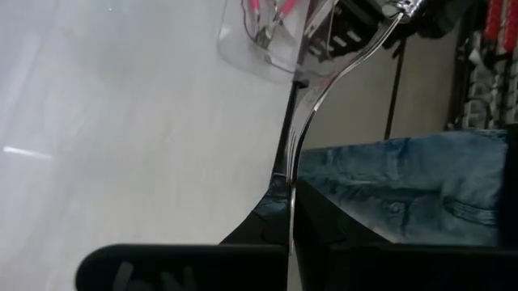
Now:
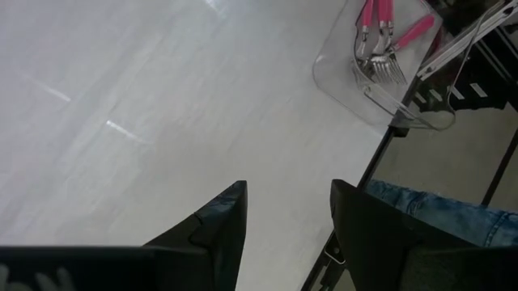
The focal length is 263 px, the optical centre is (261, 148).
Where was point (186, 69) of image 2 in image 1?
[102, 73]
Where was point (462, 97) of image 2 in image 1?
[345, 44]
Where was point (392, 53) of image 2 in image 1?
[280, 20]
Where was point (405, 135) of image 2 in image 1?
[307, 85]
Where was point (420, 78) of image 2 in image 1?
[307, 35]
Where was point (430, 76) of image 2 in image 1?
[315, 33]
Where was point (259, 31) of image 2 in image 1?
[160, 23]
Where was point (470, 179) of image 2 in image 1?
[375, 108]
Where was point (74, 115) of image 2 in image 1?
[0, 145]
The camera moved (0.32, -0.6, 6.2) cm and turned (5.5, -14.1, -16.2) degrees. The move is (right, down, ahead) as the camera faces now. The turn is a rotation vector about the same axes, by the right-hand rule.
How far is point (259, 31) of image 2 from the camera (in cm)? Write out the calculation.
In image 1: (160, 23)
Lens distortion: small
Corrected for the turn = (160, 23) rotated by (-5.5, 14.1, 16.2) degrees = (262, 45)
Shift in y = 45 − 31 = 14 px
Pixels from centre = 45 − 148 = -103 px
Depth = (focal length × move down − pixels from centre × move ahead) ÷ shift = (263 × (-0.6) − (-103) × 6.2) ÷ 14 = (-157.8 − (-638.6)) ÷ 14 = 480.8 ÷ 14 = 34.3 cm
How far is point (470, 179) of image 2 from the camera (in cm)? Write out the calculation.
In image 1: (375, 108)
Lens distortion: small
Corrected for the turn = (375, 108) rotated by (-5.5, 14.1, 16.2) degrees = (466, 178)
Shift in x = 466 − 470 = -4 px, too small to triangulate
Depth ≈ 174.6 cm
